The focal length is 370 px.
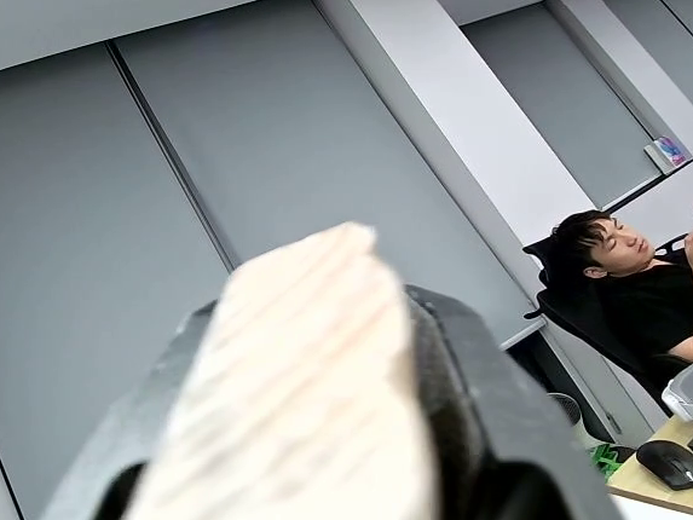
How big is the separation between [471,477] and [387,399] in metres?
0.016

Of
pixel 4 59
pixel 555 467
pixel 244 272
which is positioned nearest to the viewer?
pixel 555 467

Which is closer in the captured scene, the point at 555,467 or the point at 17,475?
the point at 555,467

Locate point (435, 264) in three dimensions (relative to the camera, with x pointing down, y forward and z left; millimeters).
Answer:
(20, 1661, -401)

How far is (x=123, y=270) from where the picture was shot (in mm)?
1371

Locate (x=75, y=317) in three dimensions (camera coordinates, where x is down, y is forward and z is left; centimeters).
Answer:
(20.6, 128.0, 97.2)

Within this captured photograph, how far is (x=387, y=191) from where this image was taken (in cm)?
172.3

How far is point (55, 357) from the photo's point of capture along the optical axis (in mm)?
1227

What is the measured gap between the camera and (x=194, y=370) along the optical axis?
6.7cm

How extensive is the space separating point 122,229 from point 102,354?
482 millimetres

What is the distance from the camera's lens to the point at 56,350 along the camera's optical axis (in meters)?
1.235

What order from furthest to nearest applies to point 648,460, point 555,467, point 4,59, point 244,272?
point 4,59
point 648,460
point 244,272
point 555,467

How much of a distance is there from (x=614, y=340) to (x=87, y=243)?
70.20 inches

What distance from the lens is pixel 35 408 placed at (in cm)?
117.2

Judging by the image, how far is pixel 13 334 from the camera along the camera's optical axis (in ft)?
3.985

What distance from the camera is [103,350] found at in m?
1.276

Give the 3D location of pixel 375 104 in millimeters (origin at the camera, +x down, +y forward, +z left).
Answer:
(-767, 1851, -142)

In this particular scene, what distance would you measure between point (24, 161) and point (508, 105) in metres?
2.045

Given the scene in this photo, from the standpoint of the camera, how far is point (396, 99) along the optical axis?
5.810 ft

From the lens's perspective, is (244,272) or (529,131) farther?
(529,131)

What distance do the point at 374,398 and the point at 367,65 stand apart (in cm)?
202.9

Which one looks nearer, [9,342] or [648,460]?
[648,460]

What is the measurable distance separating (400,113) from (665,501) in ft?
5.477
